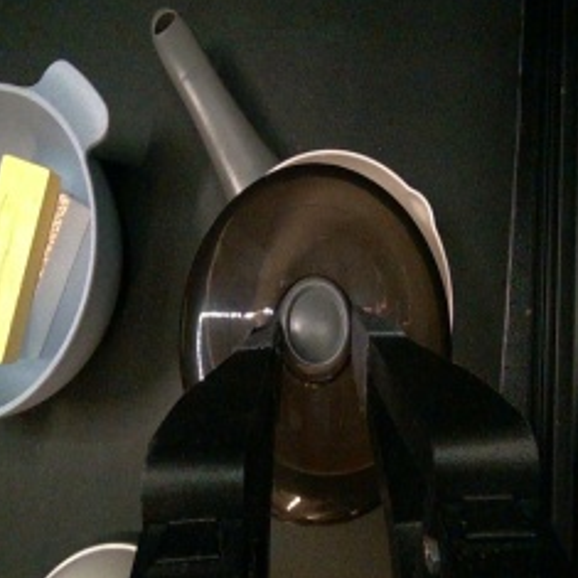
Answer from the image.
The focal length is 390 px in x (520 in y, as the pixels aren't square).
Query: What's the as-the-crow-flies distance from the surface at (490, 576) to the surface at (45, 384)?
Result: Taking depth into account, the surface at (490, 576) and the surface at (45, 384) are 0.205 m apart.
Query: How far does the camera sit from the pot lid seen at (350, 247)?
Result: Looking through the camera, the pot lid seen at (350, 247) is about 0.143 m away.
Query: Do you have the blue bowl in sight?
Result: Yes.
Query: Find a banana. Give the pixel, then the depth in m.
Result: This photo doesn't show any banana.
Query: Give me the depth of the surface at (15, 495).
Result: From the lens, the surface at (15, 495) is about 0.247 m away.
